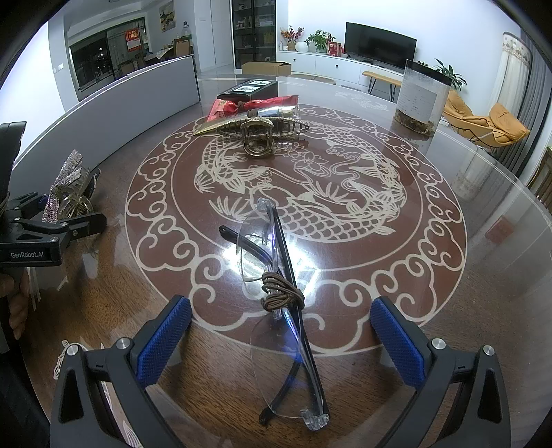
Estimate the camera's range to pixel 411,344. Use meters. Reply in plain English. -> The z-distance from the camera to pixel 411,344 is 0.064 meters.
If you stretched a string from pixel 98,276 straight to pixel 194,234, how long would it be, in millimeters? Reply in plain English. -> Going straight from pixel 98,276 to pixel 194,234 covers 93 millimeters.
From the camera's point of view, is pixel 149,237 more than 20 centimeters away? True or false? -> False
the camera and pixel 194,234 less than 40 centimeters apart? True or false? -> True
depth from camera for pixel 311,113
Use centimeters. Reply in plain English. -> Measured from the camera, pixel 311,113 is 27.4 centimeters away.
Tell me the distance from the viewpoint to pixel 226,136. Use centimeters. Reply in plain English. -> From where the picture was taken, pixel 226,136 is about 23.1 centimeters away.
